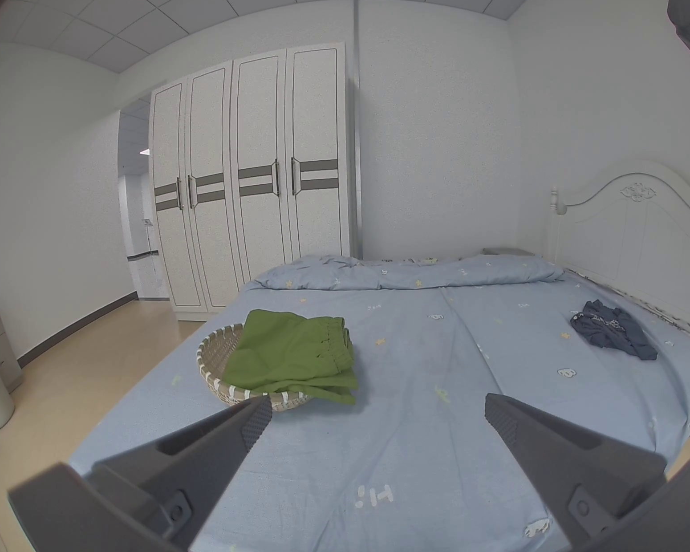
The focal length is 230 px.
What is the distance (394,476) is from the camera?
0.254m

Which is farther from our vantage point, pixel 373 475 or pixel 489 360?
pixel 489 360

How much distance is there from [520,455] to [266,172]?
1.673m

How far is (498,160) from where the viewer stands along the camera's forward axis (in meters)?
1.683

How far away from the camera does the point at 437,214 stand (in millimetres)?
1893

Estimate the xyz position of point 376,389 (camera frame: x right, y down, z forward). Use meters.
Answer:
(0.061, 0.231, 0.433)

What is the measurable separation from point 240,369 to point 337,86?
1.612m

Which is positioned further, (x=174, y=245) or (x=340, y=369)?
(x=174, y=245)

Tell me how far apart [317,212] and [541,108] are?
79.00 inches

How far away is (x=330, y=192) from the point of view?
1434 mm

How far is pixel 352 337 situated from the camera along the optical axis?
2.103 ft

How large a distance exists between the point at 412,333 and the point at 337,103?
1434 millimetres

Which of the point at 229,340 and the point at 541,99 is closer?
the point at 229,340

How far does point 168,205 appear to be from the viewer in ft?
5.118

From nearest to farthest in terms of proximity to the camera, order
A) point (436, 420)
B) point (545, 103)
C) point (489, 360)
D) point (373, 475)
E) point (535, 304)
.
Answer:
point (373, 475)
point (436, 420)
point (489, 360)
point (535, 304)
point (545, 103)

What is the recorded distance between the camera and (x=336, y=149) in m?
1.352

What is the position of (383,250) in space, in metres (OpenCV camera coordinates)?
(0.347, -0.231, 2.042)

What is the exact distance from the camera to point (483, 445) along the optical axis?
271 mm

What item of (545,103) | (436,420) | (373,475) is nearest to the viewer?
(373,475)

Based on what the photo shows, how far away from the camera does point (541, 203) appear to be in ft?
4.676

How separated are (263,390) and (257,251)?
4.560 feet

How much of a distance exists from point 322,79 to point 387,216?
116.8cm

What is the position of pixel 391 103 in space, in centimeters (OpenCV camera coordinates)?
(35.4, -147.4, 166.4)
